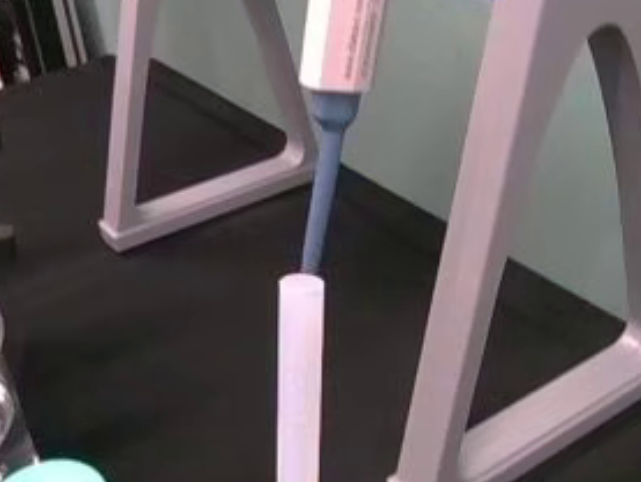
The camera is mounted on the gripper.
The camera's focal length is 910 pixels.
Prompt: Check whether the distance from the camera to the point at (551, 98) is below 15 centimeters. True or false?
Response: false

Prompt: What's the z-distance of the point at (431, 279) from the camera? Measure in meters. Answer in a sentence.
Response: Relative to the camera, the point at (431, 279) sits at a depth of 0.527 meters.

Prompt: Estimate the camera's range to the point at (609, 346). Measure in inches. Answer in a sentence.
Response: In this image, the depth of the point at (609, 346) is roughly 18.5 inches.

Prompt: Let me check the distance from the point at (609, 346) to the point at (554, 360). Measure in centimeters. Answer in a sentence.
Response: In the real scene, the point at (609, 346) and the point at (554, 360) are separated by 3.0 centimeters, point to point.

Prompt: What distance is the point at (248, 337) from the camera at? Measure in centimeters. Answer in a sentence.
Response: Along the camera's viewing axis, the point at (248, 337) is 49.1 centimeters out.

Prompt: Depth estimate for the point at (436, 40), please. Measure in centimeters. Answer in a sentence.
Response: The distance from the camera to the point at (436, 40) is 93.3 centimeters.

